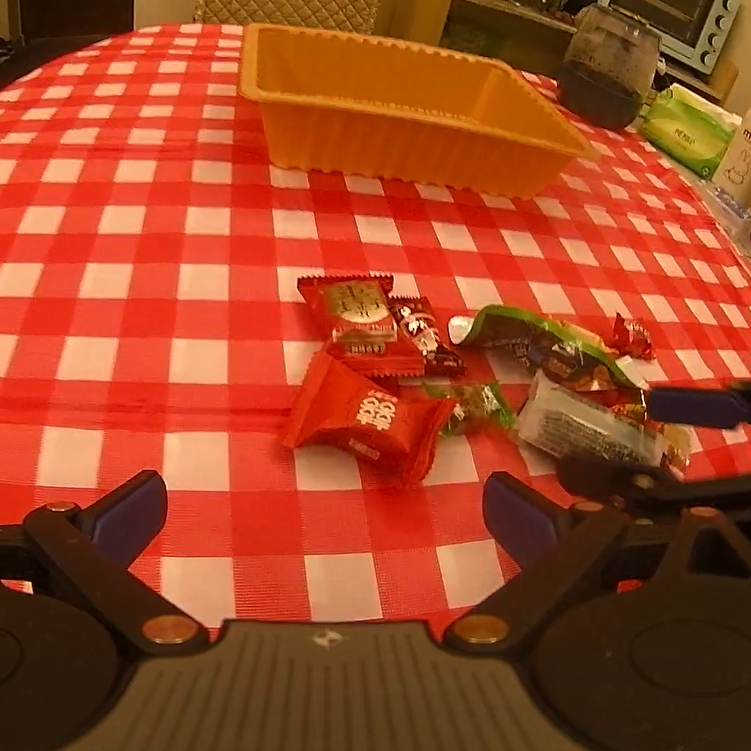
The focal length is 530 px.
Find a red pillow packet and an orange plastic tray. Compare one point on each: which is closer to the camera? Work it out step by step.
Red pillow packet: at (341, 409), depth ~ 21.9 cm
Orange plastic tray: at (432, 131), depth ~ 34.0 cm
Comparison: 21.9 < 34.0
Closer to the camera: red pillow packet
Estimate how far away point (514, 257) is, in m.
0.355
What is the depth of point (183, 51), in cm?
53.1
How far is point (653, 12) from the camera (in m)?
1.009
